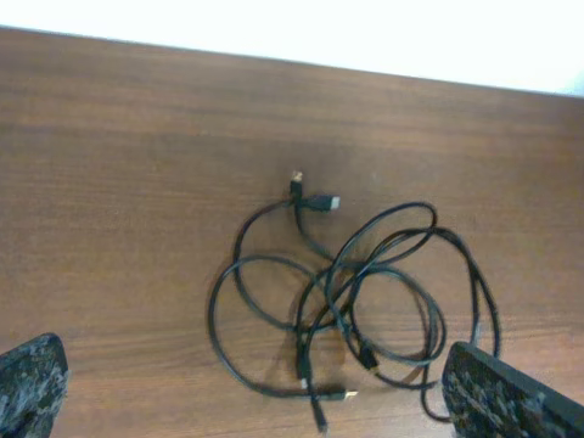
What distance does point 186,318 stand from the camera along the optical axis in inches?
15.70

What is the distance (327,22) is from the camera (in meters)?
0.55

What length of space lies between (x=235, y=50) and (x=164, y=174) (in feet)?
0.75

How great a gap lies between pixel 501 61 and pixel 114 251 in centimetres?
65.4

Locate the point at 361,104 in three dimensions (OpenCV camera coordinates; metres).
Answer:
(0.104, -0.172, 0.601)

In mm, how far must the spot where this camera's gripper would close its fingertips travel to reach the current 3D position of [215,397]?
321

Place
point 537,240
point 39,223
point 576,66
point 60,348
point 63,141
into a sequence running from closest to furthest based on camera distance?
1. point 60,348
2. point 39,223
3. point 63,141
4. point 537,240
5. point 576,66

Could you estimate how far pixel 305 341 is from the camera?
0.42m

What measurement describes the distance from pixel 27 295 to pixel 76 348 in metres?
0.07

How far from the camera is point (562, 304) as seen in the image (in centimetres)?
55.5

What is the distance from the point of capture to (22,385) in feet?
0.24

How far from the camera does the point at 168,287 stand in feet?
1.33

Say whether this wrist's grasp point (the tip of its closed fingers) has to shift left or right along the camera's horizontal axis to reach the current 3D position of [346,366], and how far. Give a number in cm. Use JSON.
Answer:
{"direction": "right", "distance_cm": 6.6}

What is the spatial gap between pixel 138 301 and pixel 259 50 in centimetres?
39.1

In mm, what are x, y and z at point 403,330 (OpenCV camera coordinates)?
(128, 129, 468)

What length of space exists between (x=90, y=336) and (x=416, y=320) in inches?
14.11

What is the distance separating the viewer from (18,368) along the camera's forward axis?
0.07m

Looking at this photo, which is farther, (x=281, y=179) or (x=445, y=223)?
(x=445, y=223)

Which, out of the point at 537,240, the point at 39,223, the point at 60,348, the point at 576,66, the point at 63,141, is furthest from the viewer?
the point at 576,66

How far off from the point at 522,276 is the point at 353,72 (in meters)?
0.38

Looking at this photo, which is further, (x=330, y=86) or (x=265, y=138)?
(x=330, y=86)

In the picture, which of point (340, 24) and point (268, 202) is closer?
point (268, 202)

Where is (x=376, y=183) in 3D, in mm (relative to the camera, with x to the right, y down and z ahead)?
(114, -49, 547)

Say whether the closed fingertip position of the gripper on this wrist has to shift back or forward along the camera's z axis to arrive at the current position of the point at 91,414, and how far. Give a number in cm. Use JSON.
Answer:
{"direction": "forward", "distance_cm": 24.4}

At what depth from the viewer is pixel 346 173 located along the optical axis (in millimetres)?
538

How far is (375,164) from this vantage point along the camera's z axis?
559 mm

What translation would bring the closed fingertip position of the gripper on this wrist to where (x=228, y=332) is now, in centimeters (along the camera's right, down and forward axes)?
(-5.9, 8.4, 31.0)
